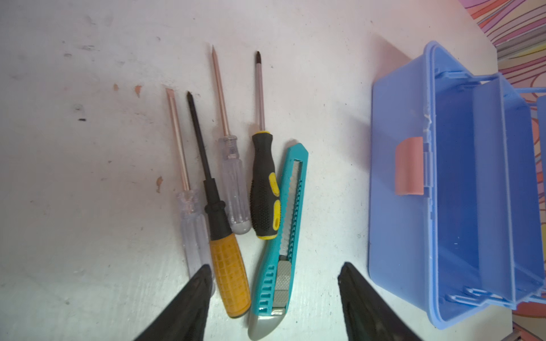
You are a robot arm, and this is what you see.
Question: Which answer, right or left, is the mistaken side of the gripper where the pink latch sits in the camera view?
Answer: left

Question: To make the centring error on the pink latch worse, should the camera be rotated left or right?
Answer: left

